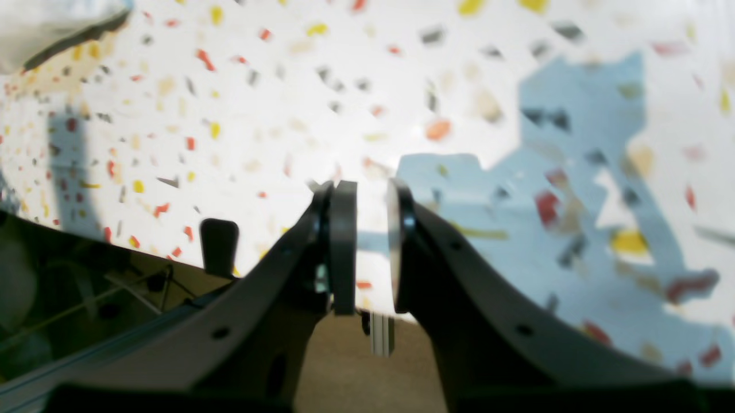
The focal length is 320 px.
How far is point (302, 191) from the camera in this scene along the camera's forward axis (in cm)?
20.5

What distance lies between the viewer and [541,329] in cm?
5.6

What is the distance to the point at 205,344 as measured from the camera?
5.4cm

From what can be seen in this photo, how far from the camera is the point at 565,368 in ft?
0.156

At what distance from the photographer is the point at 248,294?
0.067 metres

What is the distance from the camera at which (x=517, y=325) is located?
0.057m
